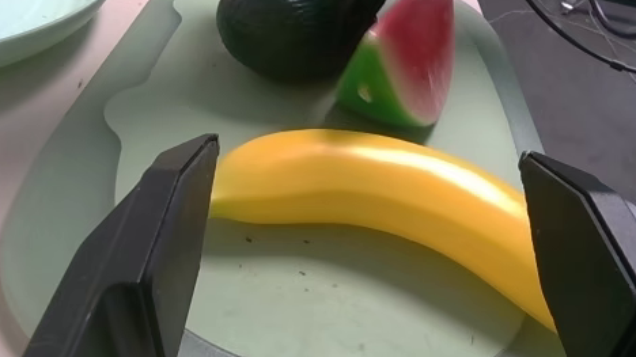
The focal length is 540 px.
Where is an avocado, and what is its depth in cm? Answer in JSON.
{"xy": [277, 12], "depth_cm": 23.6}
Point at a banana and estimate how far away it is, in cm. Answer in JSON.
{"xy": [404, 189], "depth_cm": 19.0}
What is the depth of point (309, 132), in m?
0.200
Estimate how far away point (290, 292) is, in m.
0.178
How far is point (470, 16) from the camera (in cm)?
37.6
